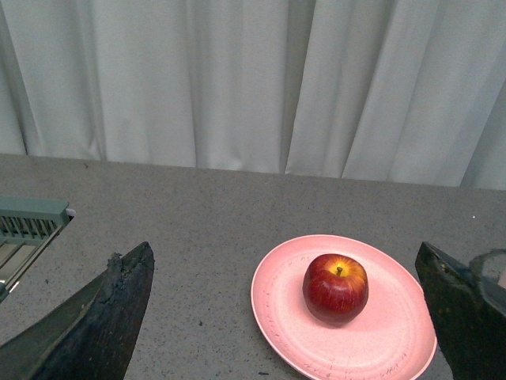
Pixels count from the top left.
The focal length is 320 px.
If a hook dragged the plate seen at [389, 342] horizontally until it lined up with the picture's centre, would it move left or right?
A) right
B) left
B) left
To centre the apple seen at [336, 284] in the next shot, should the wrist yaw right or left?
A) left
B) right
B) right
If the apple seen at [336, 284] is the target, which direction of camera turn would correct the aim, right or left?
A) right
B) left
A) right
